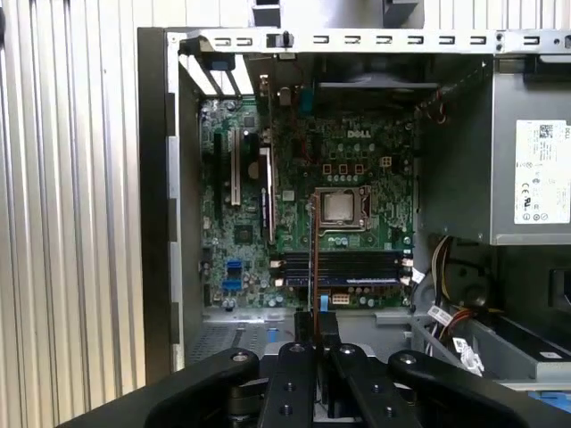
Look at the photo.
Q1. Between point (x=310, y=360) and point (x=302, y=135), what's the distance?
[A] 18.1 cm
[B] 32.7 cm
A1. [B] 32.7 cm

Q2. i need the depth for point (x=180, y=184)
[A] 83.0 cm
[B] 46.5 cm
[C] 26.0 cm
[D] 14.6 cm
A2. [C] 26.0 cm

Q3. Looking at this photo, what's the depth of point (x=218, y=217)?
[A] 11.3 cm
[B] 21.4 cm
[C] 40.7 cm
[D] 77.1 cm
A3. [C] 40.7 cm

